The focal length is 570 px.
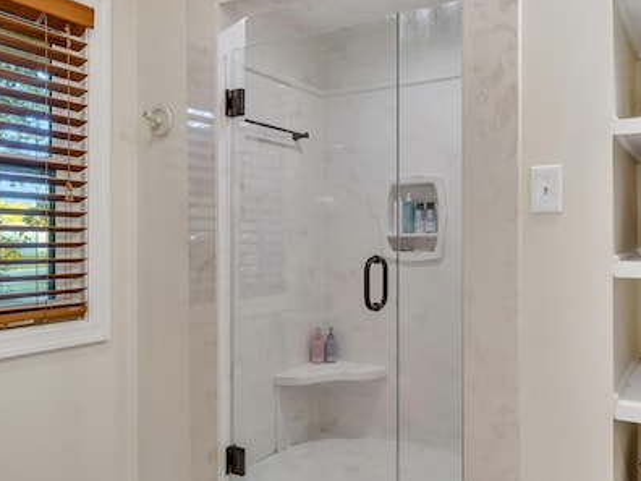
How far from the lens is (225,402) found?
7.24ft

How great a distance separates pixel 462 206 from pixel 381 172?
0.48m

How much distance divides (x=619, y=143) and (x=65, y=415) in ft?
6.98

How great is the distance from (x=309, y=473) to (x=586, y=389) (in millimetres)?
1224

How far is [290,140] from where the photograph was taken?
7.55ft

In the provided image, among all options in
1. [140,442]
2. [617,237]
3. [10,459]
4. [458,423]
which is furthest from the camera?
[140,442]

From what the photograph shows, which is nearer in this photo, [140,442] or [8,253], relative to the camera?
[8,253]

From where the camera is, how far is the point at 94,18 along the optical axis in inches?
92.2

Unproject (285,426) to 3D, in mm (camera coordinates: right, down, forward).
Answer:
(-132, 742, 2282)

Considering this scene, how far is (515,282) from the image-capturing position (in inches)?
59.2

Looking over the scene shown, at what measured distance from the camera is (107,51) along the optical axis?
238 centimetres

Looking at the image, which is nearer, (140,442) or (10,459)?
(10,459)

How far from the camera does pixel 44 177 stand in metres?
2.19

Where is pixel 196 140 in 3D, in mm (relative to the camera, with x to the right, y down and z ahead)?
(-465, -383, 2260)

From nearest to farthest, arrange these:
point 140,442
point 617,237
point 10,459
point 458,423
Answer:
point 617,237 → point 458,423 → point 10,459 → point 140,442

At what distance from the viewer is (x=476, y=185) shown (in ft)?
5.18

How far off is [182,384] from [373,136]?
123 centimetres

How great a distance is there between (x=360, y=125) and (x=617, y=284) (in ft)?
3.66

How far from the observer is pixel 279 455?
7.40 feet

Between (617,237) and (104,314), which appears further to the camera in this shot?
(104,314)

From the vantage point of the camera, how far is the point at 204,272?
2217 mm

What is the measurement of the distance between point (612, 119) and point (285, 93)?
4.25 ft

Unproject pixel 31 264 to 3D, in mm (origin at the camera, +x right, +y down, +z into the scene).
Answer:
(-1028, 89, 2181)
